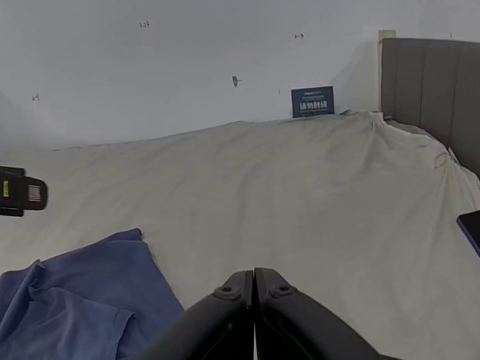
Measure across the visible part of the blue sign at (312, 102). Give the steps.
Physical size ≈ 17.4 cm
Endpoints: (292, 104), (333, 100)
Size in pixels = √((333 - 292)² + (104 - 100)²) = 41 px
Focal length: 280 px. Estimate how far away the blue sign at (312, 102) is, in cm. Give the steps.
Distance from the camera = focal length · physical size / size in pixels = 280 · 17.4 / 41 = 118.8 cm
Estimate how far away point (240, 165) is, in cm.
74.4
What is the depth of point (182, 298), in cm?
36.0
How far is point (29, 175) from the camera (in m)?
0.82
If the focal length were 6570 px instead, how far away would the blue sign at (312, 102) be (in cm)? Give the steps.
Distance from the camera = focal length · physical size / size in pixels = 6570 · 17.4 / 41 = 2788.2 cm
